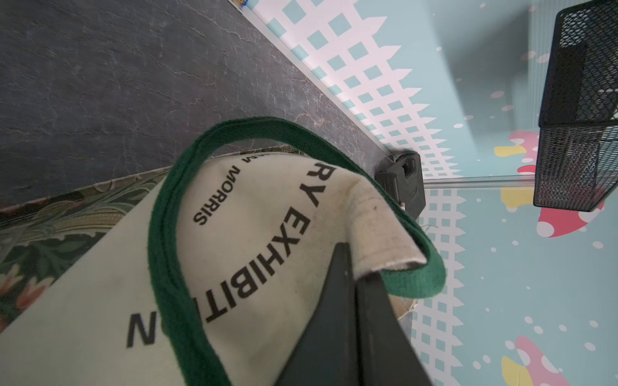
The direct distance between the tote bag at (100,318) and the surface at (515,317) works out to 100.6 cm.
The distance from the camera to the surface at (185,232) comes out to 12.1 cm.
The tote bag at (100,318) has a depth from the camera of 10.5 cm.
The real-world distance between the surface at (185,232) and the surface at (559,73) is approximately 49.3 cm.
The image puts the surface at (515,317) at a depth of 68.0 cm.
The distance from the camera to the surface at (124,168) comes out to 24.0 cm.
